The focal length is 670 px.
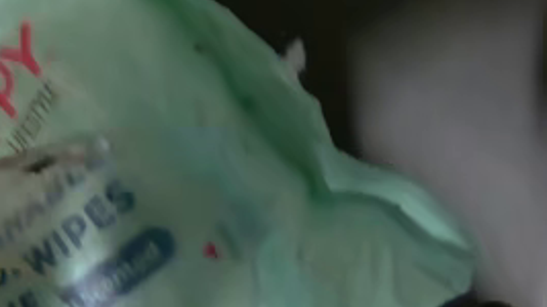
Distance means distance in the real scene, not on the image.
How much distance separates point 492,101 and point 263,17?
0.048 meters

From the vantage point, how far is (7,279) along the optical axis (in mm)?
77

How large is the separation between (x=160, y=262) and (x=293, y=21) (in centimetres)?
7.9

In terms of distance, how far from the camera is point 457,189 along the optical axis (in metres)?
0.145

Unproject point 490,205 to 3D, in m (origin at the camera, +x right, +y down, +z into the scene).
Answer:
(0.043, 0.010, 0.145)

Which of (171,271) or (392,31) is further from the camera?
(392,31)

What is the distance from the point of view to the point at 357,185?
90mm

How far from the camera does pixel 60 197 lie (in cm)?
7.4

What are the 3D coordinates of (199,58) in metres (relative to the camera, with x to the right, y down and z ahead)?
(-0.009, -0.011, 0.078)

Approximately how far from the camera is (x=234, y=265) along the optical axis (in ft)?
0.260

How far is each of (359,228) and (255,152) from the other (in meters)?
0.018

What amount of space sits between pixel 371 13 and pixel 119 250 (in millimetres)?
84

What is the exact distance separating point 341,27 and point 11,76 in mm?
82

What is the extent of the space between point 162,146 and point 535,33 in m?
0.089

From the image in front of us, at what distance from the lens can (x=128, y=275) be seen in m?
0.076

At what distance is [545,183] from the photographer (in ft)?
0.464

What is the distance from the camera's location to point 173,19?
0.253 feet

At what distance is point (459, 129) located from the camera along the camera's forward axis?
142 millimetres

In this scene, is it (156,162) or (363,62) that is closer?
(156,162)

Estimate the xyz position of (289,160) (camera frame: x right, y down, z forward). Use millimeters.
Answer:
(2, 1, 84)

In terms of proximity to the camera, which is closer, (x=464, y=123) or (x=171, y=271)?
(x=171, y=271)
